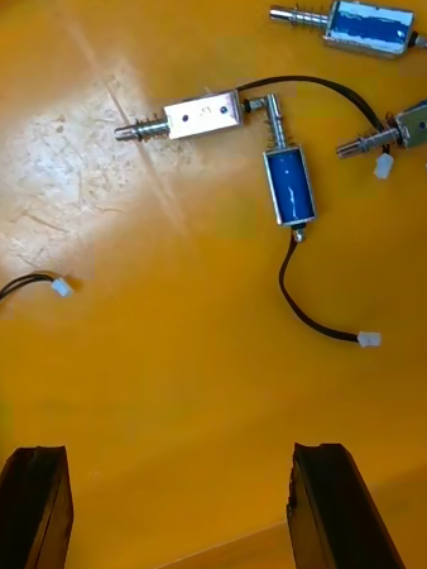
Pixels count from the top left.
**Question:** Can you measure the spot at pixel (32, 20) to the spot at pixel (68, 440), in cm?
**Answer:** 19.4 cm

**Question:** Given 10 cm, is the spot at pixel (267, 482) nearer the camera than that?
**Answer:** no

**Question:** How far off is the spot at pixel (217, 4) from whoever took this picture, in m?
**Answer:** 0.188 m

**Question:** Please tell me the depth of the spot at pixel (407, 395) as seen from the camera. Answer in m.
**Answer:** 0.230 m

